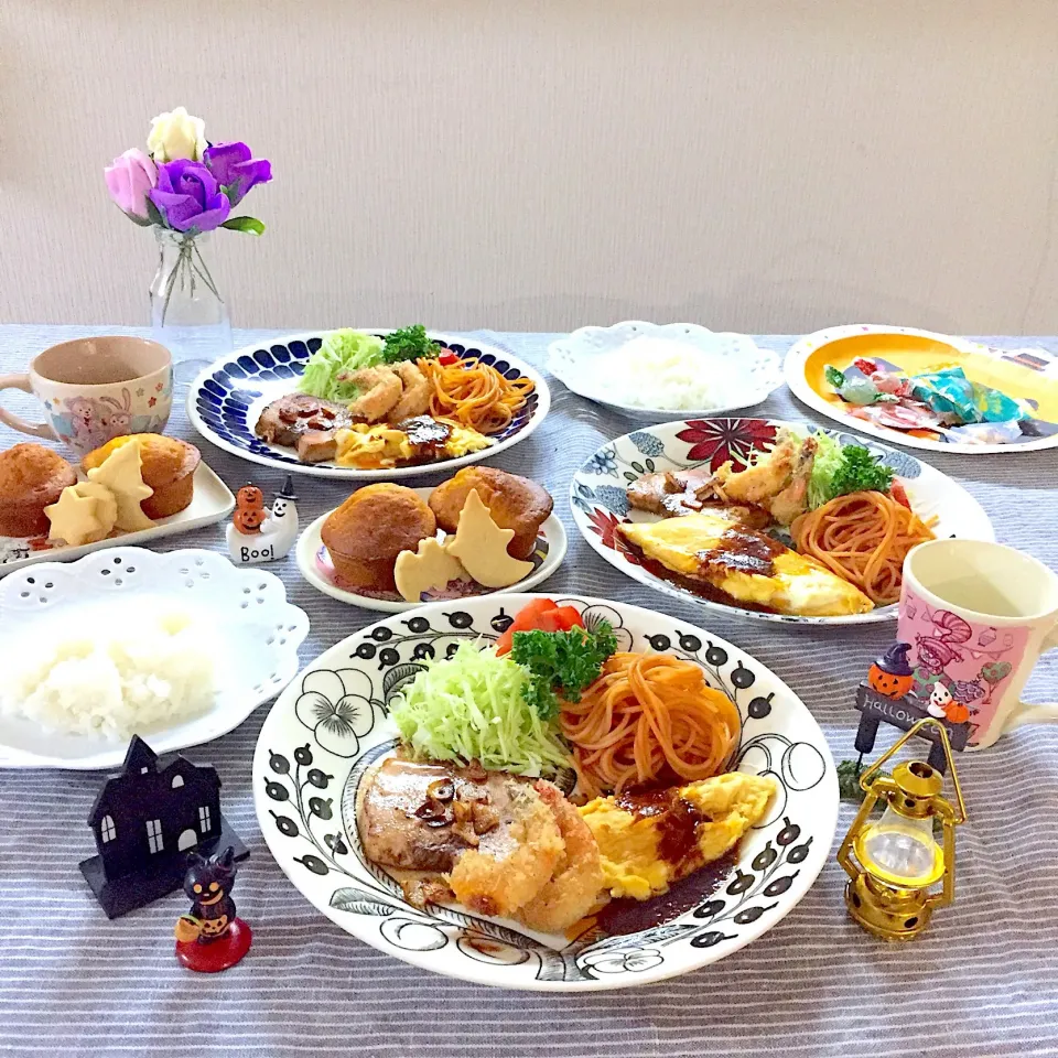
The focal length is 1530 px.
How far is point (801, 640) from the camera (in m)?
0.83
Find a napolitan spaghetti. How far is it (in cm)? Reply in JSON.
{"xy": [648, 725], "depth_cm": 72.1}
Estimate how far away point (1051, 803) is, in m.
0.73
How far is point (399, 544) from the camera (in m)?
0.84
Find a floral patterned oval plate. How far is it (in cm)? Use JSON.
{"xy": [490, 948], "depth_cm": 63.0}
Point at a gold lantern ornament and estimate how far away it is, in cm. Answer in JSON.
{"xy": [902, 844], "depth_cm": 66.5}
